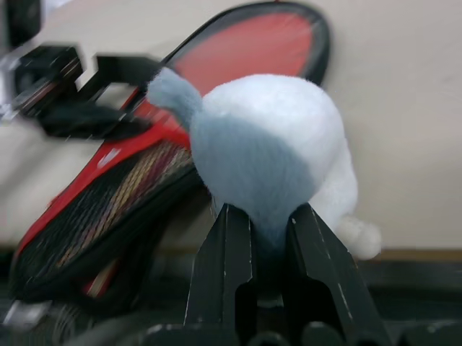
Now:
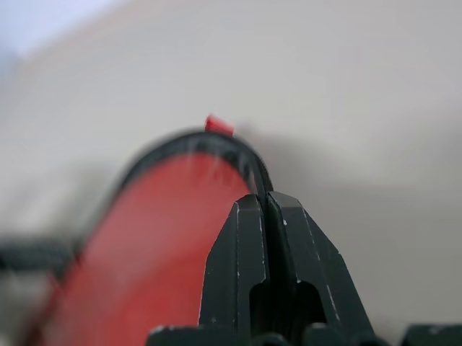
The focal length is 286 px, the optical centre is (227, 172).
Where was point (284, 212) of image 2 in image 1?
on the gripper
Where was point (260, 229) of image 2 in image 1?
on the gripper
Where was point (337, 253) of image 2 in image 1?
on the gripper
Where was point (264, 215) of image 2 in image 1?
on the gripper
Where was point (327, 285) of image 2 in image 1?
on the gripper
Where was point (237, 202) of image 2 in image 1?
on the gripper
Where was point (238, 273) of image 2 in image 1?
on the gripper
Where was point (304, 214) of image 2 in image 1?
on the gripper
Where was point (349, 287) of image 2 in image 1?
on the gripper
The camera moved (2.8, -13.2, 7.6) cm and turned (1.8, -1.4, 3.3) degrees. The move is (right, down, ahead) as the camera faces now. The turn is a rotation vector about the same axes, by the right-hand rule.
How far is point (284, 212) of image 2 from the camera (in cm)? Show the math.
Same point in image 1: it moves with the camera, so can't triangulate
Depth by eye ≈ 7.6 cm
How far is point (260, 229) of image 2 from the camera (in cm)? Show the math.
Same point in image 1: it moves with the camera, so can't triangulate
Depth by eye ≈ 7.2 cm
